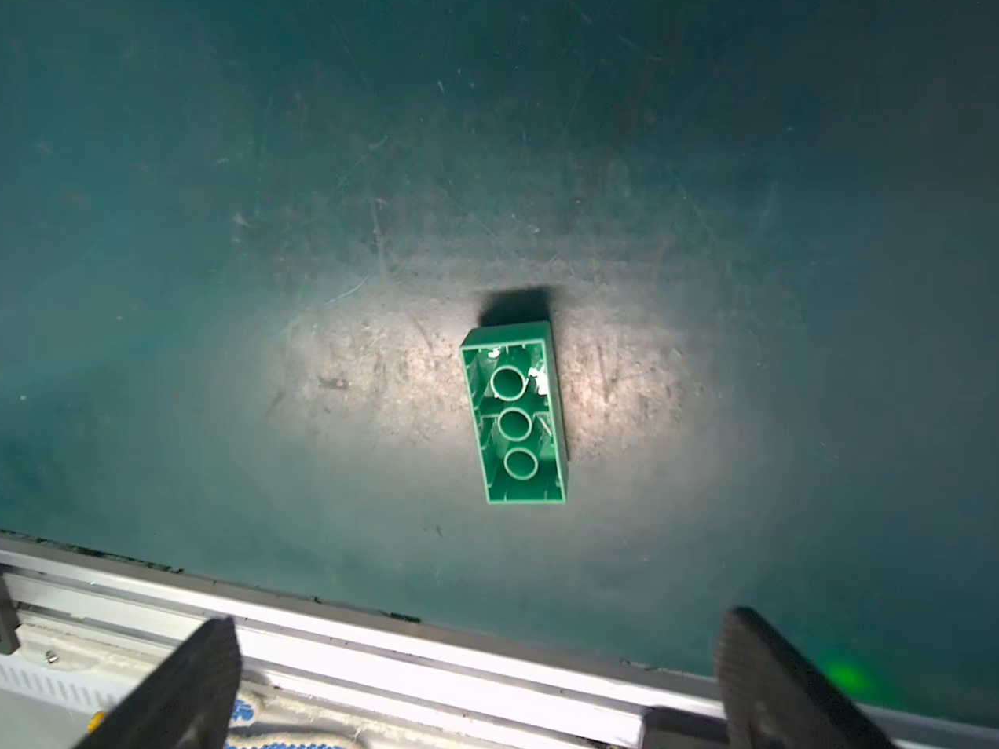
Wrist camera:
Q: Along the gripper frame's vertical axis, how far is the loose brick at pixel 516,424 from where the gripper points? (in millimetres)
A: 28 mm down.
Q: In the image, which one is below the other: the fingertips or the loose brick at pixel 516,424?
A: The fingertips.
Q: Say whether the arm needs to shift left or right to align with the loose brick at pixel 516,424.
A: Right.
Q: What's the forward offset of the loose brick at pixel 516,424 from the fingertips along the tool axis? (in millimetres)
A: 104 mm.
